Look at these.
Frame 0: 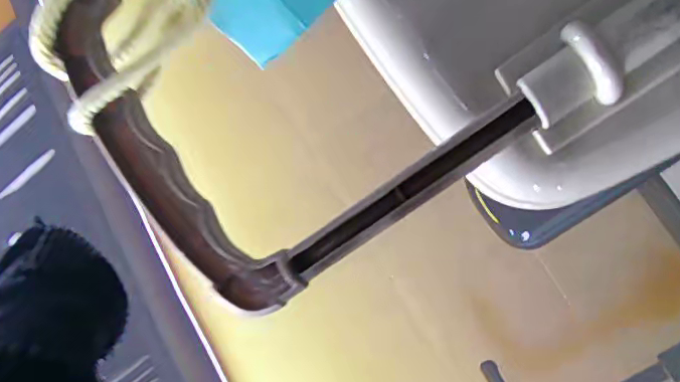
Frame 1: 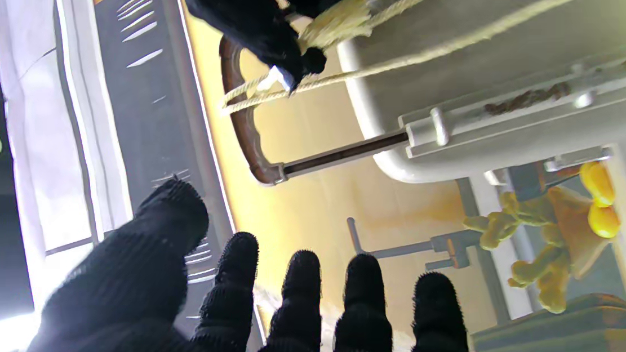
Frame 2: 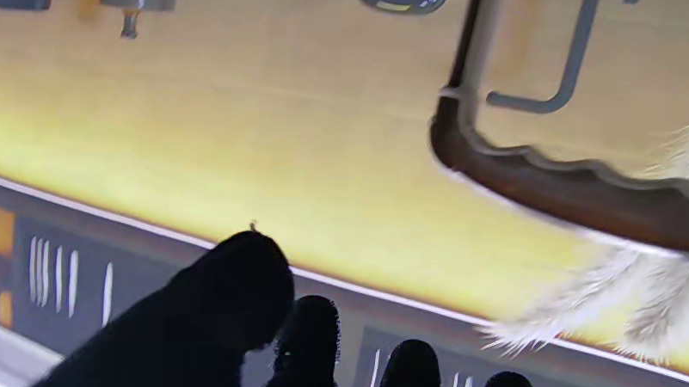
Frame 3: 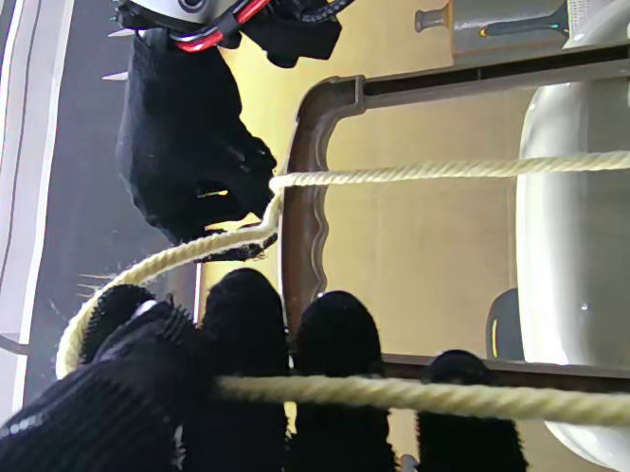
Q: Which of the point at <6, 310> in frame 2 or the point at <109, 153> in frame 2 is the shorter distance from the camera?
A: Looks like the point at <109, 153> in frame 2.
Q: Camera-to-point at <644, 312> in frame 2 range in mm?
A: Estimated at 292 millimetres.
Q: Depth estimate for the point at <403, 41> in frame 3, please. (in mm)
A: Its depth is about 507 millimetres.
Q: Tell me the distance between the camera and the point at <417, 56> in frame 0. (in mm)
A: Maybe 161 millimetres.
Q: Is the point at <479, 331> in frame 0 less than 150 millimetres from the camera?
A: No
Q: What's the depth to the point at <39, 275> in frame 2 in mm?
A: 609 millimetres.
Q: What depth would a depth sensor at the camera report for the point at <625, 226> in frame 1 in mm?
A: 359 millimetres from the camera.
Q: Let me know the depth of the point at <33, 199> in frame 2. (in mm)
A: 604 millimetres, roughly.
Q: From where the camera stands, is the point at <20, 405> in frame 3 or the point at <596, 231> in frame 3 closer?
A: Looks like the point at <596, 231> in frame 3.
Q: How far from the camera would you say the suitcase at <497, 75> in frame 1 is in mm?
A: 199 millimetres.
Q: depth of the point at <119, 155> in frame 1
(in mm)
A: The camera is 543 millimetres from the point at <119, 155> in frame 1.
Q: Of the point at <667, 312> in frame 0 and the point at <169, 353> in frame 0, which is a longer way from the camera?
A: The point at <169, 353> in frame 0 is farther.
